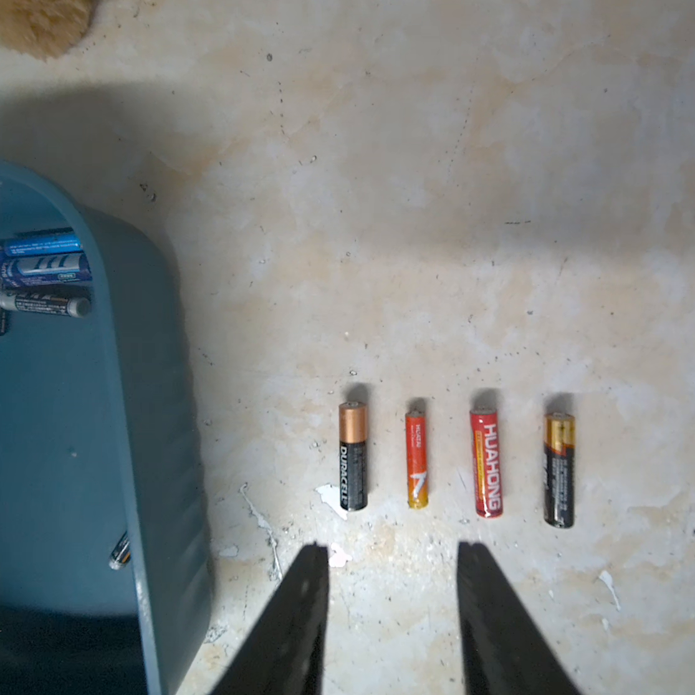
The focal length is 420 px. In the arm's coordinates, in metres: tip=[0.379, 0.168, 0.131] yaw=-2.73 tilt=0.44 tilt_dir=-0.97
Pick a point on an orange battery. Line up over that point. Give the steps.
Orange battery: pixel (417, 424)
Where the gripper would land: (403, 437)
Gap right in the picture ≈ 0.007 m
Gap up in the picture ≈ 0.007 m
Picture right, in the arm's axes = (cos(yaw), sin(yaw)) = (cos(-2.73), sin(-2.73)) = (-0.916, -0.400)
Picture up, in the arm's axes = (-sin(yaw), cos(yaw)) = (0.400, -0.916)
Move = gap right × picture right + gap up × picture up = 0.007 × (-0.916, -0.400) + 0.007 × (0.400, -0.916) = (-0.004, -0.009) m
New position = tip + move = (0.379, 0.168) + (-0.004, -0.009) = (0.375, 0.159) m
Distance to move = √((-0.004)² + (-0.009)²) = 0.010 m
Lined up before the move (within 0.02 m)? 0.010 < 0.02, so yes
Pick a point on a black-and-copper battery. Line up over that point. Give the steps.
Black-and-copper battery: pixel (351, 409)
Where the gripper would land: (403, 437)
Gap right in the picture ≈ -0.024 m
Gap up in the picture ≈ 0.014 m
Picture right, in the arm's axes = (cos(yaw), sin(yaw)) = (cos(-2.73), sin(-2.73)) = (-0.916, -0.400)
Picture up, in the arm's axes = (-sin(yaw), cos(yaw)) = (0.400, -0.916)
Move = gap right × picture right + gap up × picture up = -0.024 × (-0.916, -0.400) + 0.014 × (0.400, -0.916) = (0.028, -0.003) m
New position = tip + move = (0.379, 0.168) + (0.028, -0.003) = (0.407, 0.165) m
Distance to move = √(0.028² + (-0.003)²) = 0.028 m
Lined up before the move (within 0.02 m)? 0.028 ≥ 0.02, so no
